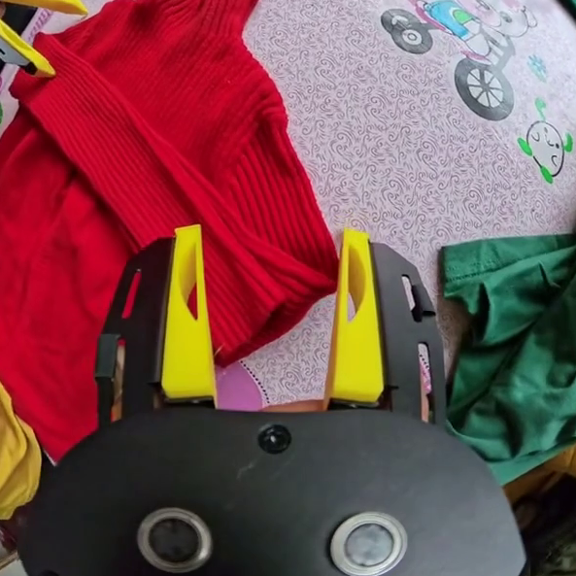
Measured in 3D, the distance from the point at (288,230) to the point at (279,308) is 4.7 cm.
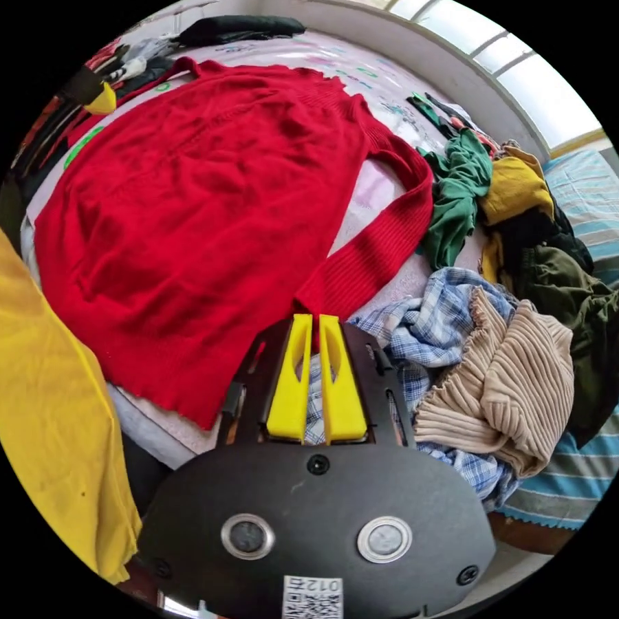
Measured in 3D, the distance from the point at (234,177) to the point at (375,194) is 17.8 cm.
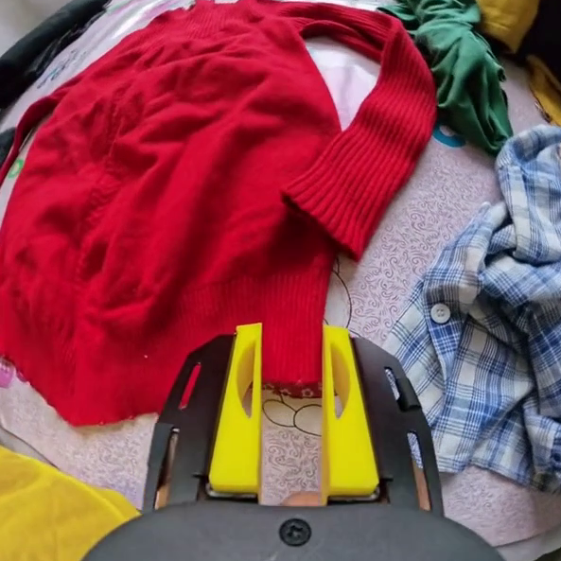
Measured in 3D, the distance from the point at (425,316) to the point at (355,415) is 10.7 cm.
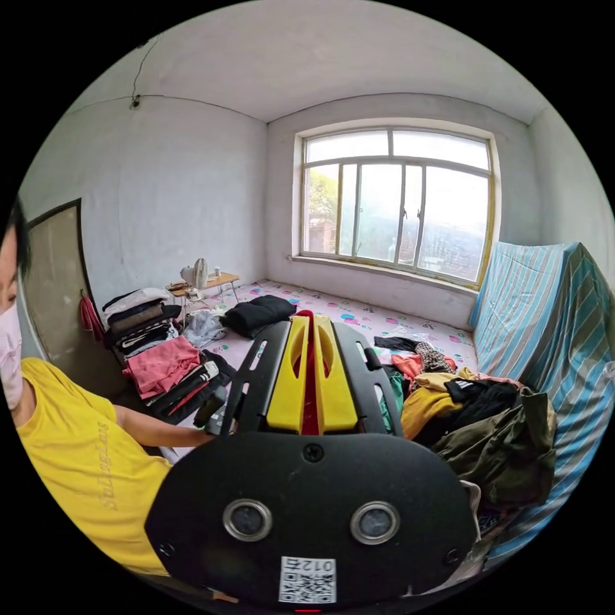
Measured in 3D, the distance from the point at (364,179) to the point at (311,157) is 118.0 cm.
